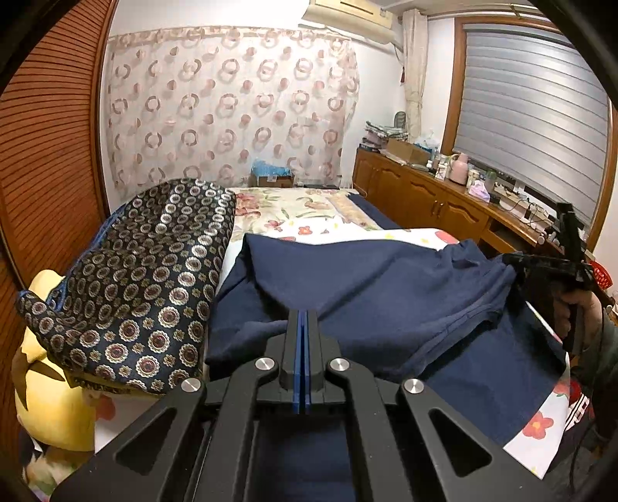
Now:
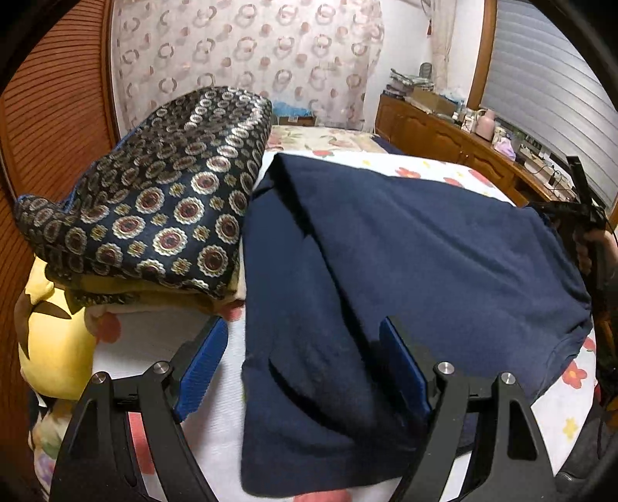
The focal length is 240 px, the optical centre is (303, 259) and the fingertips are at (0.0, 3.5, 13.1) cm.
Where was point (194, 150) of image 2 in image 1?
[160, 276]
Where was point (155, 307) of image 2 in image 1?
[141, 397]
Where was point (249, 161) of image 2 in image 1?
[205, 286]
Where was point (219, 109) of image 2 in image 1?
[187, 208]
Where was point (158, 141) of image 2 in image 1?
[132, 251]
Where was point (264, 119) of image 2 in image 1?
[225, 222]
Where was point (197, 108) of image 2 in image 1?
[167, 205]
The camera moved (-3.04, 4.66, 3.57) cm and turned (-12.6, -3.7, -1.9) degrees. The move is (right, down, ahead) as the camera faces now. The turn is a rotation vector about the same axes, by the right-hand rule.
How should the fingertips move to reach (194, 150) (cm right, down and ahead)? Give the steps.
Match in image 1: (160, 276)
Lens distortion: too large to triangulate
Estimated depth: about 14.3 cm
Right of the camera: about -7.6 cm
Down from the camera: about -7.7 cm
From the fingertips = (right, down, depth) - fingertips = (-7.6, -7.7, 14.3) - (0.0, 3.5, 13.1) = (-7.6, -11.2, 1.2) cm
Is that point where the fingertips would close? no
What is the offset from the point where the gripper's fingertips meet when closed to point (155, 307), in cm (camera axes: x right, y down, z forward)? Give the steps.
Match in image 1: (141, 397)
Lens distortion: too large to triangulate
Estimated depth: about 14.0 cm
Right of the camera: about -10.1 cm
Down from the camera: about 3.3 cm
From the fingertips = (right, down, depth) - fingertips = (-10.1, 3.3, 14.0) - (0.0, 3.5, 13.1) = (-10.1, -0.2, 0.9) cm
Is that point where the fingertips would close? no
